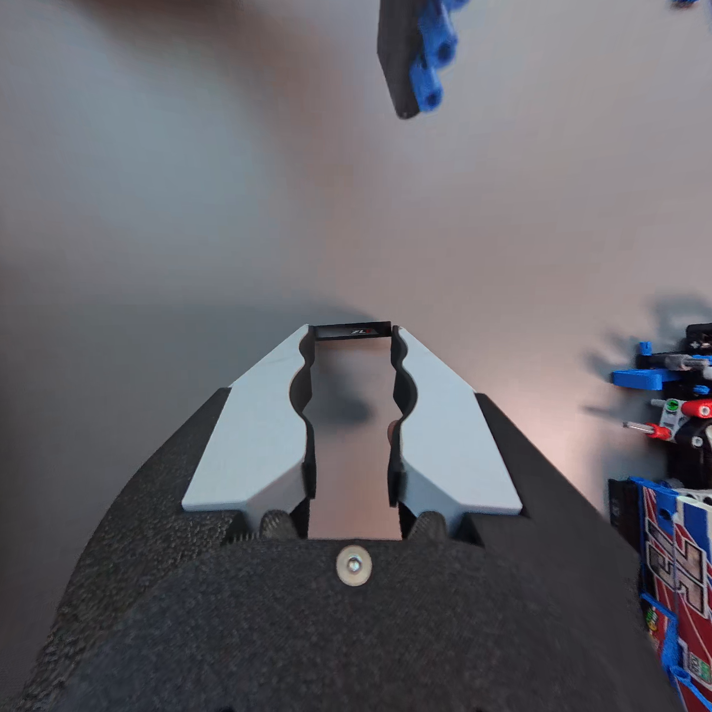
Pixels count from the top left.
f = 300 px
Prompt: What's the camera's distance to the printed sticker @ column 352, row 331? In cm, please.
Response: I'd estimate 14.9 cm.

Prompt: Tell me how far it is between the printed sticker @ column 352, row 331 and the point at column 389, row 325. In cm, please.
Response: About 1.9 cm, straight-line.

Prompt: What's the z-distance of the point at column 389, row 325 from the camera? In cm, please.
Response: It's about 14.9 cm away.

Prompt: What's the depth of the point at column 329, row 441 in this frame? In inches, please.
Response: Depth: 6.3 in.

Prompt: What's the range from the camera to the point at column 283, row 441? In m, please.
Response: 0.076 m.

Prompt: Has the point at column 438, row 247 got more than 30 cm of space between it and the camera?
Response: No.

